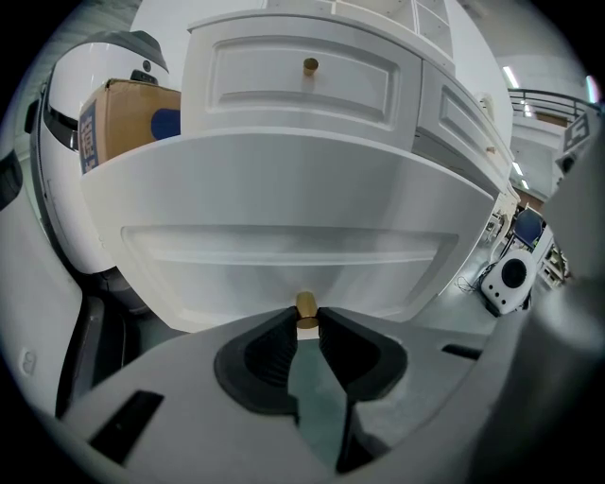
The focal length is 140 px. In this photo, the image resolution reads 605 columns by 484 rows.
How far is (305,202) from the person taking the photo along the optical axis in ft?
0.32

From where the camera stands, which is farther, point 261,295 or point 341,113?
point 341,113

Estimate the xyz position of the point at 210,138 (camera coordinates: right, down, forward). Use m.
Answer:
(-0.057, -0.062, 0.066)

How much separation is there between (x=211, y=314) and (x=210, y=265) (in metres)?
0.07

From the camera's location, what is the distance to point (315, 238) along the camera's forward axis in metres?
0.11

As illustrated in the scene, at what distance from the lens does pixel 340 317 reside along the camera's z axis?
0.296 feet

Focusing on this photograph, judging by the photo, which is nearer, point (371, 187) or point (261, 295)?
point (371, 187)

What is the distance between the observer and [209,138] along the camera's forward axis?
0.215 ft

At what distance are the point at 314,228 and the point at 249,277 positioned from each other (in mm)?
70

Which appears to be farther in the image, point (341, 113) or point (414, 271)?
point (341, 113)

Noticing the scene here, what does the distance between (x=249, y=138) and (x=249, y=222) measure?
5.5cm

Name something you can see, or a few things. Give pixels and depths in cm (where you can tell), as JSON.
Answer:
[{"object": "rounded white machine", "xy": [66, 171]}, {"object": "desk drawer", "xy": [285, 209], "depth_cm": 9.7}, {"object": "white desk", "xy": [444, 105]}, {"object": "brown cardboard box", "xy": [128, 118]}]

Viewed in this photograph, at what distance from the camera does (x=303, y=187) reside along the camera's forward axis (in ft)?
0.30

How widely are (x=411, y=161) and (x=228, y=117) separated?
0.754 ft

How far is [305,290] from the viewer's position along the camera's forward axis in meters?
0.13

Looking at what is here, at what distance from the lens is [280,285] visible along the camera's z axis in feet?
0.41

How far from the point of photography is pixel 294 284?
0.408 feet

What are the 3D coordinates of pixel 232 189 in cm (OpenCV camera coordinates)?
(-4.7, -3.4, 8.5)
